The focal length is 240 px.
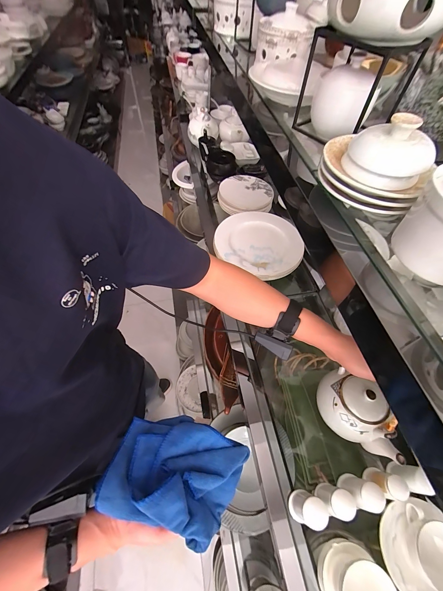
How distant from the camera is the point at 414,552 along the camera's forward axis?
0.35 meters

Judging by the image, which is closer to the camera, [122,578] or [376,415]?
[376,415]

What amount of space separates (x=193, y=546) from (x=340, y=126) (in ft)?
2.20

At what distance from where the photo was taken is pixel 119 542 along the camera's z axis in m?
0.32

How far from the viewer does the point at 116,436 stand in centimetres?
41.7

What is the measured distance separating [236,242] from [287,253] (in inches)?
6.15

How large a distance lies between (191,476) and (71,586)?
1222 millimetres

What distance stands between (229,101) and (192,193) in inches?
19.41

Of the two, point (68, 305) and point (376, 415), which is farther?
point (376, 415)

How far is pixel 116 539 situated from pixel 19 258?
39.8 cm

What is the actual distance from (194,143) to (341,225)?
1.04 metres

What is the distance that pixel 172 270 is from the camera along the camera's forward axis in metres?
0.32

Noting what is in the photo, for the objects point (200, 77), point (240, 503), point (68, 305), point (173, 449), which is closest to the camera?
point (68, 305)

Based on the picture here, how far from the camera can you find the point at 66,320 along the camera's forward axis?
0.736 ft

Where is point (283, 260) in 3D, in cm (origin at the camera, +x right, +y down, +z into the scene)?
(18.0, -9.7, 67.4)

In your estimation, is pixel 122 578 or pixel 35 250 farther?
pixel 122 578

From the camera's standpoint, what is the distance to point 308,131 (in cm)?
43.8

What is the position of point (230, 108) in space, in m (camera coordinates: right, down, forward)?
(0.047, -0.902, 1.203)

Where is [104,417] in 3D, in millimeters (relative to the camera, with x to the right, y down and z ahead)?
(-184, 193, 366)

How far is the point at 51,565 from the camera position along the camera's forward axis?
0.28 m

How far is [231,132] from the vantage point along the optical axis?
43.63 inches

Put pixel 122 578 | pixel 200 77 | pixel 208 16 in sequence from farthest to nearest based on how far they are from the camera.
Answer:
pixel 200 77 > pixel 208 16 > pixel 122 578

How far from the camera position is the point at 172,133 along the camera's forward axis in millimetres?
1957
